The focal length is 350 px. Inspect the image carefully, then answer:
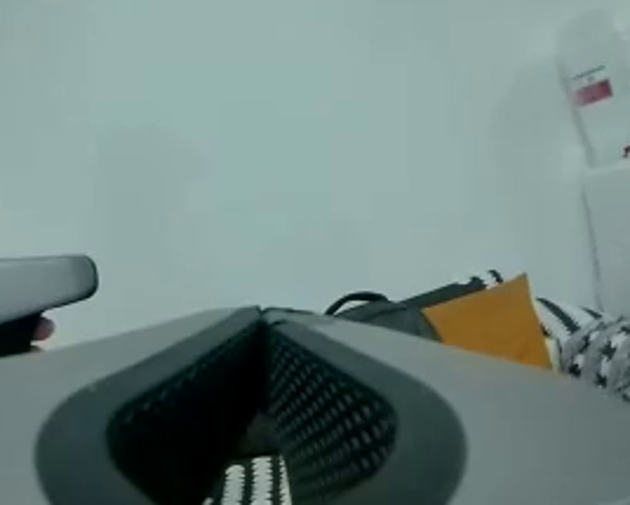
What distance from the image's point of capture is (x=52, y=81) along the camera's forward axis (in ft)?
2.639

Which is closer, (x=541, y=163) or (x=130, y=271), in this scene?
(x=130, y=271)

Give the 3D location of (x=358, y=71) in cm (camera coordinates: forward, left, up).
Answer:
(98.4, -14.8, 54.1)

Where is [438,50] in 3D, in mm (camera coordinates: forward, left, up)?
(1025, -434, 640)

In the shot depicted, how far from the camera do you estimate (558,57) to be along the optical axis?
111.8 cm

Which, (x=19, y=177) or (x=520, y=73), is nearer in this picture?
(x=19, y=177)

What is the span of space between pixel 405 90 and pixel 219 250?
74.5 centimetres

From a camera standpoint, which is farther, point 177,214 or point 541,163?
point 541,163

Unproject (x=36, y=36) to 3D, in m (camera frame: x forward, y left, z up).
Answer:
(0.764, 0.894, 0.639)

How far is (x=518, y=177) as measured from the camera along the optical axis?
1.128 m

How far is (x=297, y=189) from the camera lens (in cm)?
99.5

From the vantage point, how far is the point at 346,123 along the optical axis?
0.997 metres

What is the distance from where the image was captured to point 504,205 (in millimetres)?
1128

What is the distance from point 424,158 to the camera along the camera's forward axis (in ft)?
3.465

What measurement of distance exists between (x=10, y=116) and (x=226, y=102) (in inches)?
27.84

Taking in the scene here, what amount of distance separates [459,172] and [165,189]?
89.6cm

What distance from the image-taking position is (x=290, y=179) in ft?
3.240

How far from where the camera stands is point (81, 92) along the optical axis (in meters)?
0.830

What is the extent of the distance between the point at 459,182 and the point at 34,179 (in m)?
1.315

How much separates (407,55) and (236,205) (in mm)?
725

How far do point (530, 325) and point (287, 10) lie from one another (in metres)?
1.115
